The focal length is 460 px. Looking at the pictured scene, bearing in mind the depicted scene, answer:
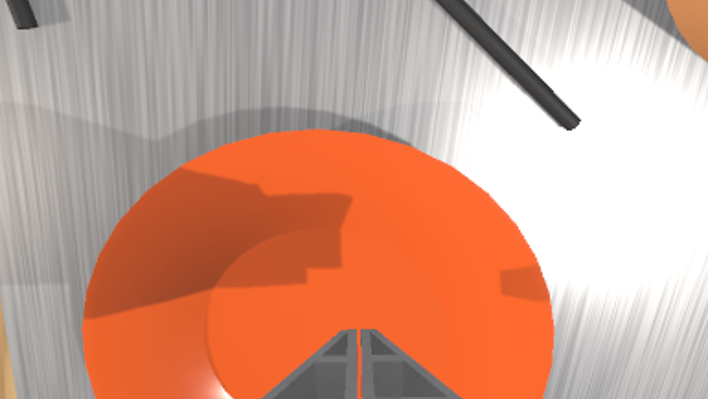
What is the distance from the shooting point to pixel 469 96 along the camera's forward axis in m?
0.134

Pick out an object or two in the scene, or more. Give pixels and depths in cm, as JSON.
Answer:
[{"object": "plate", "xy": [302, 274], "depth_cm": 14.4}]

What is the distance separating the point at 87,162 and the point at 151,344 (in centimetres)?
5.9

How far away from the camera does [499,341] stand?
0.466 feet

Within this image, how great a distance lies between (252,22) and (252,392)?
118 mm

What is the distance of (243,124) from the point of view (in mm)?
136

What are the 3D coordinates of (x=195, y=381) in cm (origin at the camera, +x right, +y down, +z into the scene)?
(-5.3, 6.1, 15.1)

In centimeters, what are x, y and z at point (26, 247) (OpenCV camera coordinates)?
(-10.3, 1.5, 14.5)

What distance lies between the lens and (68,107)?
0.439 ft

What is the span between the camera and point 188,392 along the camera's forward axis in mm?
150

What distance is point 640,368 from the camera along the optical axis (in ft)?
0.525

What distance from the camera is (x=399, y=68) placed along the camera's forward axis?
13.2 centimetres

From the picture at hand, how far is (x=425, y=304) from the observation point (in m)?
0.148
